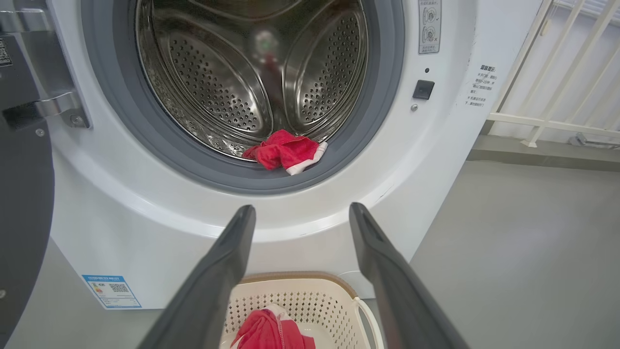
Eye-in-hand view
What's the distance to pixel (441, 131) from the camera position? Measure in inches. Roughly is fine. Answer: Pixel (441, 131) sits about 12 inches away.
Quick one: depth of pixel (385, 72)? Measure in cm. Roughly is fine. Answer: It's about 27 centimeters away.
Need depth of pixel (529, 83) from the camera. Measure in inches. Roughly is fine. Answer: 50 inches.
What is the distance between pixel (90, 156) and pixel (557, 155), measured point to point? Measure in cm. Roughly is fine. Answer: Roughly 194 centimeters.
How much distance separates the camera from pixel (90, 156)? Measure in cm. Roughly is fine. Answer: Roughly 27 centimeters from the viewpoint.
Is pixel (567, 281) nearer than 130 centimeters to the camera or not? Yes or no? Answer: yes
